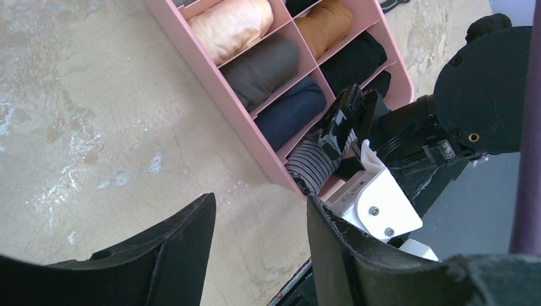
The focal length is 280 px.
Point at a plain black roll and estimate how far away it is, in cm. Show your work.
Pixel: (360, 60)
Edges: (341, 49), (365, 79)
Size in pixels = √((365 − 341)² + (79 − 49)²) = 38 px
Actual size ≈ 5.1 cm
Depth = focal length × actual size / size in pixels = 280 × 5.1 / 38 = 37.6 cm
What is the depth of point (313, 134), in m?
0.30
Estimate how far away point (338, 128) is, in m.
0.24
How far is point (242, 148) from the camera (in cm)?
35.8
